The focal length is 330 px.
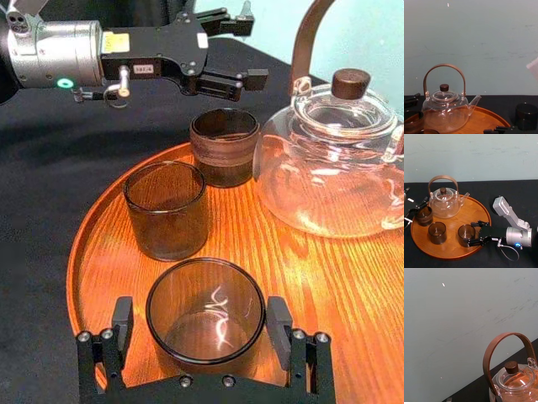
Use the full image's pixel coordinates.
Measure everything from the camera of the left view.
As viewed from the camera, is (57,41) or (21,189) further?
(21,189)

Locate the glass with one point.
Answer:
(205,316)

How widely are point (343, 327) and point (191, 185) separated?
6.27 inches

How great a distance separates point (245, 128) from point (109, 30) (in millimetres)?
163

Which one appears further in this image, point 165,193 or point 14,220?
point 14,220

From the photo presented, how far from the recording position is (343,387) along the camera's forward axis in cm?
19.8

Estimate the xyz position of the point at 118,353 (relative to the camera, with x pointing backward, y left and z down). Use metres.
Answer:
(-0.147, 0.038, 0.068)

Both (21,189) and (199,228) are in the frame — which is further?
(21,189)

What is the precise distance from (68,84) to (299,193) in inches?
9.02

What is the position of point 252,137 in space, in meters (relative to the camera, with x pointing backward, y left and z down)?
(-0.316, -0.047, -0.061)

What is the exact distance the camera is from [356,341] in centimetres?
21.9

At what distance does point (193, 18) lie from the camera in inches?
12.55

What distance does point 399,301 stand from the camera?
0.784ft

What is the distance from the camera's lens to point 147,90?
1.887 feet

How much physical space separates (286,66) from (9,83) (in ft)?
1.576

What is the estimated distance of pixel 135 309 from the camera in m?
0.244

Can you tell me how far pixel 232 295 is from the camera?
0.696ft

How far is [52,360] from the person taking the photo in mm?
223
